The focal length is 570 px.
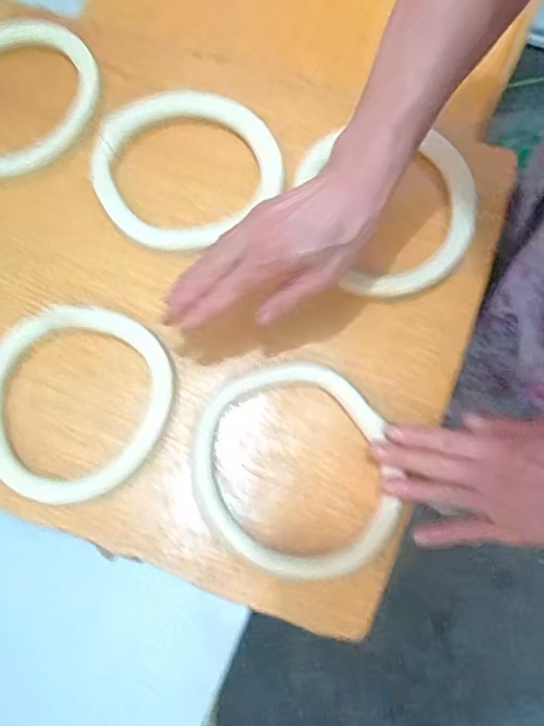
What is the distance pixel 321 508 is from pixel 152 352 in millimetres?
185

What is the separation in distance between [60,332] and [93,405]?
6.8 cm

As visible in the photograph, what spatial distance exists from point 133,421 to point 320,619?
0.207 metres

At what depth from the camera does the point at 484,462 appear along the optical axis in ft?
1.300

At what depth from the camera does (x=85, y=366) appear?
1.532ft

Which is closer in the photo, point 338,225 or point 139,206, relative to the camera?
point 338,225

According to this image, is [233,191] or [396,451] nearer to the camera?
[396,451]

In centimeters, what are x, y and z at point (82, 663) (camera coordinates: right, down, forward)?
(-20.3, 32.3, 59.9)

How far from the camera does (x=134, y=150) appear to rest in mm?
520

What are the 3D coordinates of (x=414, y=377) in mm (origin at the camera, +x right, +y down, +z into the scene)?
(115, 12, 466)

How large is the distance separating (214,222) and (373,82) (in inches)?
7.10

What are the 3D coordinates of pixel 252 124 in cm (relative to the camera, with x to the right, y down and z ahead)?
(-1.8, -21.6, 52.3)

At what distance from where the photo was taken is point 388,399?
0.456m

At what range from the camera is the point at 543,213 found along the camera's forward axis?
16.99 inches

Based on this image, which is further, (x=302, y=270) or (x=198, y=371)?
(x=198, y=371)

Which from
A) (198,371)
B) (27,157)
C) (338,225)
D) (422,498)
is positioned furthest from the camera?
(27,157)

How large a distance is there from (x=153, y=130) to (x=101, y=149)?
5.1cm

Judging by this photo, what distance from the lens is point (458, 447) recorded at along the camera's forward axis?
40.9 cm

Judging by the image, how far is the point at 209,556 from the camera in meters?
0.428

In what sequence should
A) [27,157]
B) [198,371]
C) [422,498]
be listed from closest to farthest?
[422,498], [198,371], [27,157]

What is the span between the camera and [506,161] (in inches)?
20.40

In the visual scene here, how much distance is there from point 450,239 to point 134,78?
332mm

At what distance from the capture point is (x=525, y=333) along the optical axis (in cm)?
46.7
